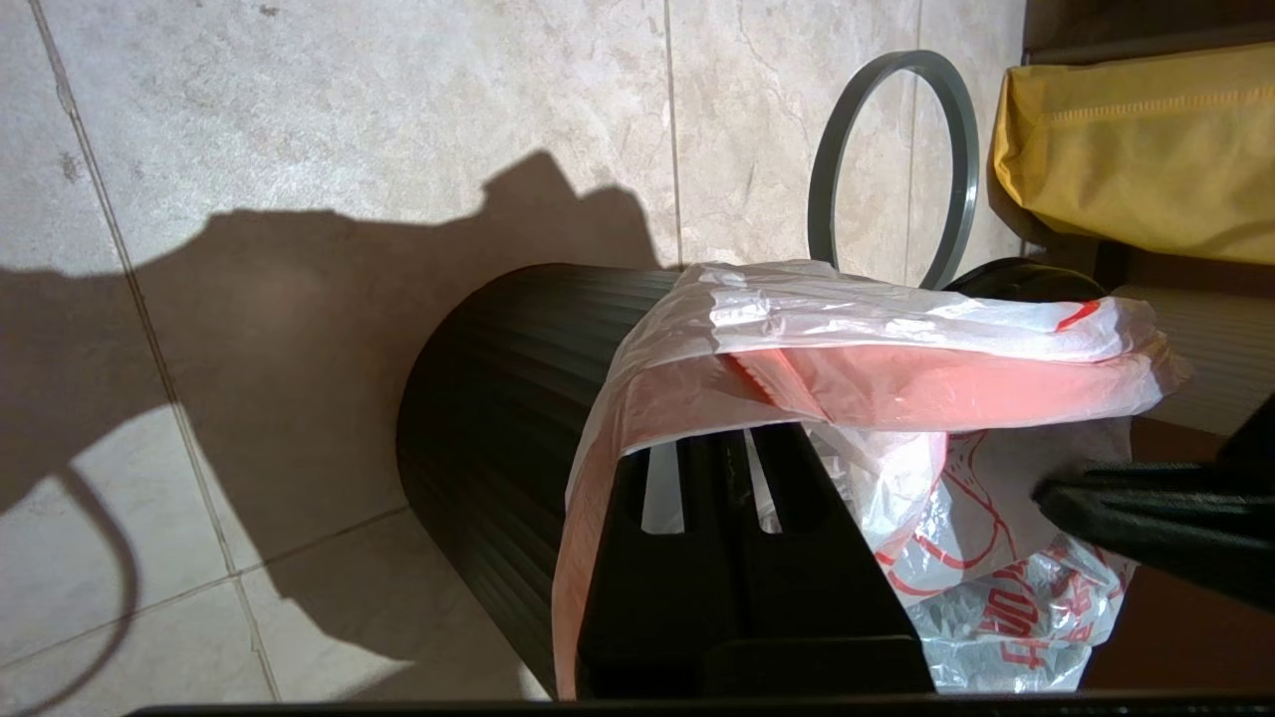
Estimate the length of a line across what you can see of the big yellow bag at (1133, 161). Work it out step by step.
True size ≈ 17.7 cm
Edges: (1133, 61), (1133, 244)
Size in pixels = 244 - 61 = 183 px
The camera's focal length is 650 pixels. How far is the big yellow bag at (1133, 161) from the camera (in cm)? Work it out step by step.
Depth = focal length × true size / size in pixels = 650 × 17.7 / 183 = 62.9 cm
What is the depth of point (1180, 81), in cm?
56.6
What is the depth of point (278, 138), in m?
0.294
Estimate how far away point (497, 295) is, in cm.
34.0
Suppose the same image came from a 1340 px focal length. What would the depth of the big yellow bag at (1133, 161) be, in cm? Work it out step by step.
Depth = focal length × true size / size in pixels = 1340 × 17.7 / 183 = 129.6 cm
